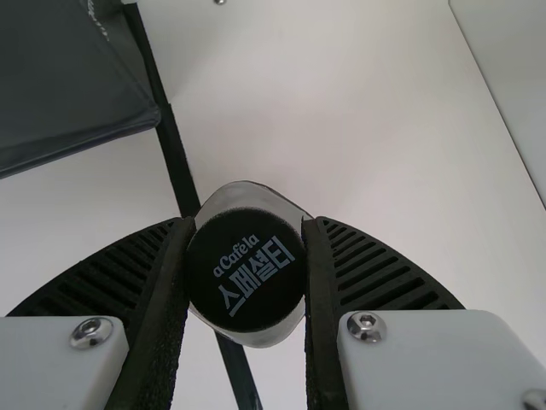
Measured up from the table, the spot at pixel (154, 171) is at 0.0 cm.
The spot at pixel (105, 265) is 20.0 cm above the table.
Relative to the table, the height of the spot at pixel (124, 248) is 19.3 cm.
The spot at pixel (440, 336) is 22.9 cm above the table.
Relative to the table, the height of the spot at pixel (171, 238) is 18.6 cm.
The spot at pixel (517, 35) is 4.6 cm above the table.
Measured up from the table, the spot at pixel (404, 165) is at 0.0 cm.
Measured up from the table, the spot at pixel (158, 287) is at 20.5 cm.
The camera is 29.1 cm above the table.
